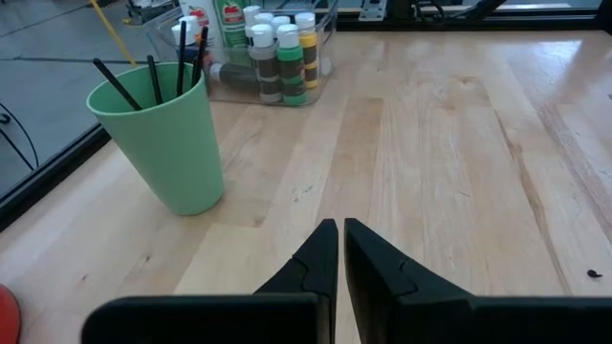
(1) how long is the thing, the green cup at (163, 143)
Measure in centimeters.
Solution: Approximately 12 cm
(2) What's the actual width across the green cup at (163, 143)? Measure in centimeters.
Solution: Approximately 7 cm
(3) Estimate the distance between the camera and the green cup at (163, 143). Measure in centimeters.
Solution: Approximately 23 cm
